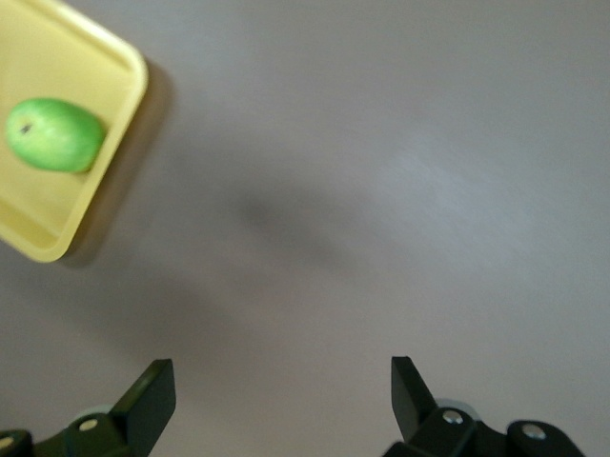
### What's the camera's distance to the point at (458, 251) (inches)?
Close to 14.5 inches.

### What's the camera's distance to the point at (451, 18) (inches)?
Close to 13.7 inches.

### What's the camera's distance to the point at (453, 254) (inches)?
Close to 14.5 inches.

### What's the camera's distance to the apple at (54, 133) (inches)?
Close to 14.0 inches.

### What's the camera's distance to the point at (243, 111) (inches)?
Close to 15.4 inches.

### What's the camera's distance to the point at (323, 201) (inches)?
Close to 15.2 inches.

